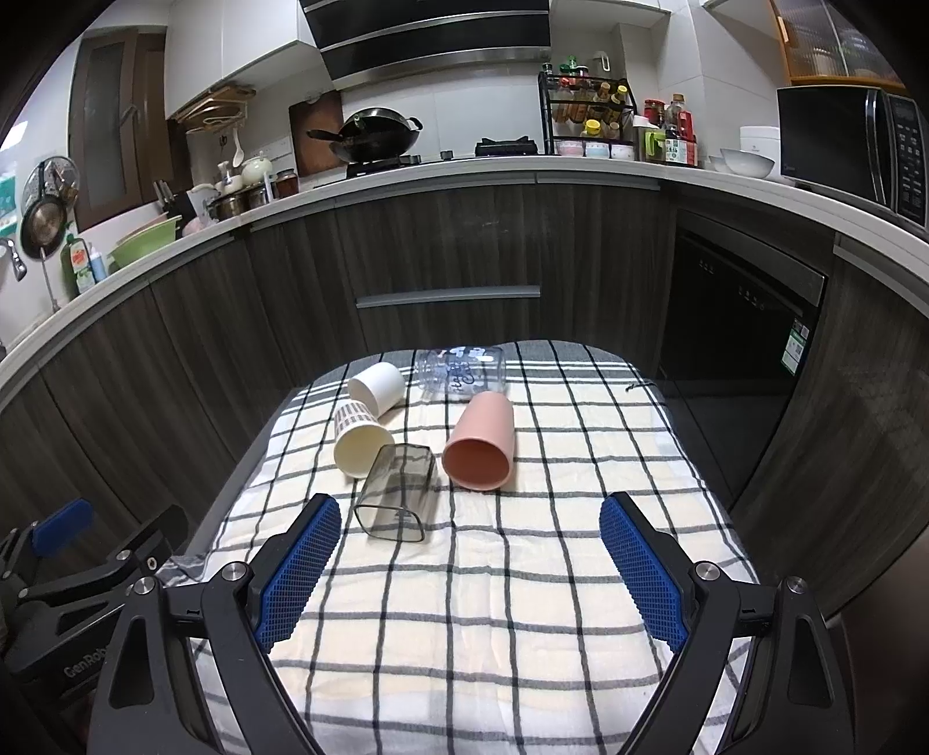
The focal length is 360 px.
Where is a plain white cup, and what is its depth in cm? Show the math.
Position in the image: (378, 388)
Endpoints: (365, 369), (390, 409)
Size in the image = sqrt((390 - 365)^2 + (409 - 369)^2) = 47 px
Physical size ≈ 6.7 cm
Distance from the camera = focal length * physical size / size in the image = 360 * 6.7 / 47 = 51.3 cm
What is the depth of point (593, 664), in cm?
21.9
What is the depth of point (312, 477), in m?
0.424
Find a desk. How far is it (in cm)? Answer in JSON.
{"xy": [580, 580], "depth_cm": 28.8}
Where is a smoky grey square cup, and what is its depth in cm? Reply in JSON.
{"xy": [397, 494], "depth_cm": 32.7}
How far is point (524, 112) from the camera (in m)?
1.129
